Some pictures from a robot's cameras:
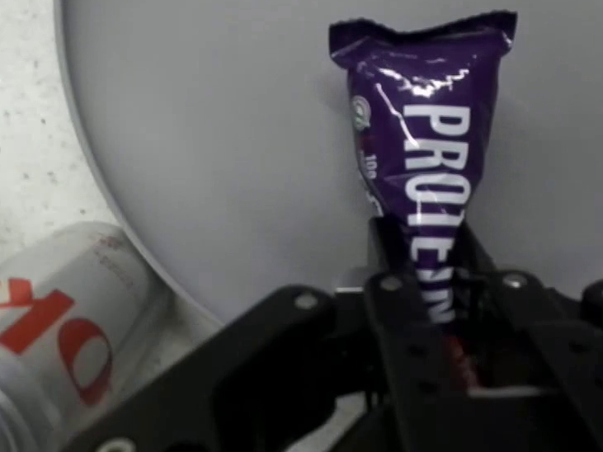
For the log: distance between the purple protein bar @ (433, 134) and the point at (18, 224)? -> 16.8 centimeters
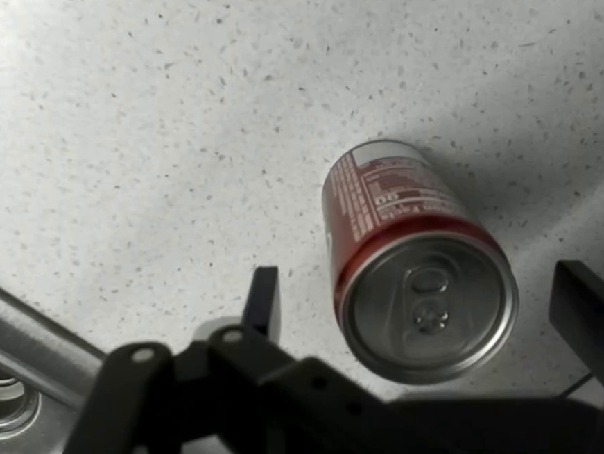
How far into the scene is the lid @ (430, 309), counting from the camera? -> 15.1 centimeters
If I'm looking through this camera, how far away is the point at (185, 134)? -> 23.2 centimeters
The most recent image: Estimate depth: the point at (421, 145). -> 23.5 centimeters
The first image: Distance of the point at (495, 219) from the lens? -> 21.7 centimeters
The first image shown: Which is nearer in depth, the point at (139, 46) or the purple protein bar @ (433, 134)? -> the purple protein bar @ (433, 134)
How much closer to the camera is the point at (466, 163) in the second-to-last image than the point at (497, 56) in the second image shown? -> 6.8 centimeters
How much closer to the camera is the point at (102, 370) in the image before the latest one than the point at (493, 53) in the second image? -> 4.1 centimeters
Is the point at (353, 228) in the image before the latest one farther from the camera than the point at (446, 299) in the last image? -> yes
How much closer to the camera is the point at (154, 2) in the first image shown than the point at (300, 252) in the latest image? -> 5.3 centimeters
